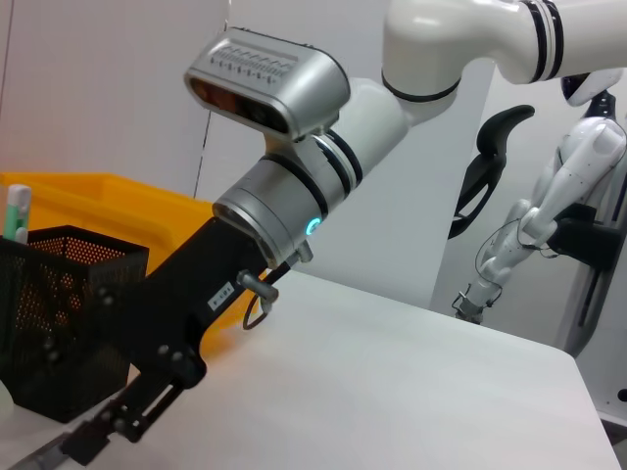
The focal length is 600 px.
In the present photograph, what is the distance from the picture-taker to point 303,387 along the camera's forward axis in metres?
0.52

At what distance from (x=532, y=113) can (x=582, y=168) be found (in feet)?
1.31

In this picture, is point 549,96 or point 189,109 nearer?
point 189,109

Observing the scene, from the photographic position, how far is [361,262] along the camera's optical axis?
0.89m

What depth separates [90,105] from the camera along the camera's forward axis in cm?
66.7

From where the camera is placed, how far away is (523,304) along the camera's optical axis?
8.008 feet

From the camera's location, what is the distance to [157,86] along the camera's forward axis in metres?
0.77

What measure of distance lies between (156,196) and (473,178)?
1.61 meters

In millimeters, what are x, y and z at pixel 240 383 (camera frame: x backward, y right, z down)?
(-498, -56, 122)

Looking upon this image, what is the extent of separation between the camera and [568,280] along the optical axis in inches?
93.90

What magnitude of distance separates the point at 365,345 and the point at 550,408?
0.626ft

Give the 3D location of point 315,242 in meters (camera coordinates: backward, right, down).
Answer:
(-0.905, 0.013, 0.007)

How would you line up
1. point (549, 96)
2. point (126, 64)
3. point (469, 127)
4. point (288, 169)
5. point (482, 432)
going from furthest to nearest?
point (549, 96)
point (469, 127)
point (126, 64)
point (482, 432)
point (288, 169)

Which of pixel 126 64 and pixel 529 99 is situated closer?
pixel 126 64

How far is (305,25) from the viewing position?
0.87m

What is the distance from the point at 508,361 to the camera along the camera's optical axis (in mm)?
700

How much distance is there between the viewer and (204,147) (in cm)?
92.8

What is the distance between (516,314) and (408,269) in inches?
68.70

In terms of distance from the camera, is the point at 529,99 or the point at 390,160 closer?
the point at 390,160

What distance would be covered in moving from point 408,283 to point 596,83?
54.40 inches

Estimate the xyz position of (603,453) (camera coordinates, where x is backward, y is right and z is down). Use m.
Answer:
(-0.520, 0.256, 0.187)

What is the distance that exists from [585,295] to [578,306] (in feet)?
0.15

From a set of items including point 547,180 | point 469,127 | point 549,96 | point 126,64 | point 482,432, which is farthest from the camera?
point 549,96
